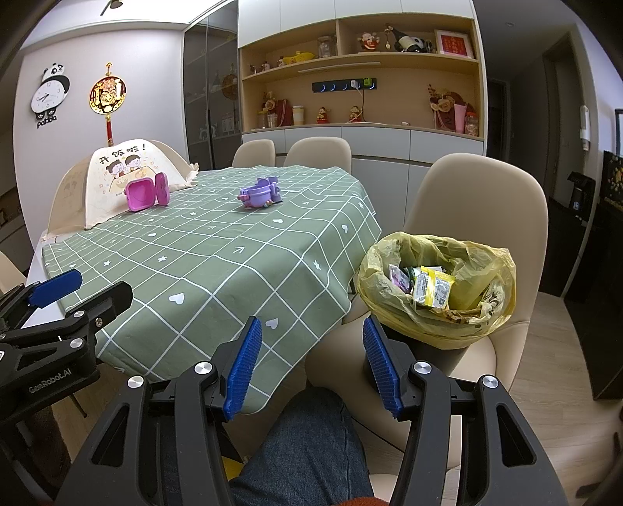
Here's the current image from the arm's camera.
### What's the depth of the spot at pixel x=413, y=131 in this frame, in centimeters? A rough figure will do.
About 109 cm.

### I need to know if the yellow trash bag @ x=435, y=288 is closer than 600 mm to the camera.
Yep.

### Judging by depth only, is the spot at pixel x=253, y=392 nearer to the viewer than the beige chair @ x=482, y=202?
Yep.

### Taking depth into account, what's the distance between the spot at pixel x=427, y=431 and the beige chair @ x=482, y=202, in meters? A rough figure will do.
About 0.63 m.

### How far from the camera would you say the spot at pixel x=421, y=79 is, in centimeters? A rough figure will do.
About 109 cm.

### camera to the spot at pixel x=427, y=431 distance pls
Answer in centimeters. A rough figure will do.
About 5 cm.

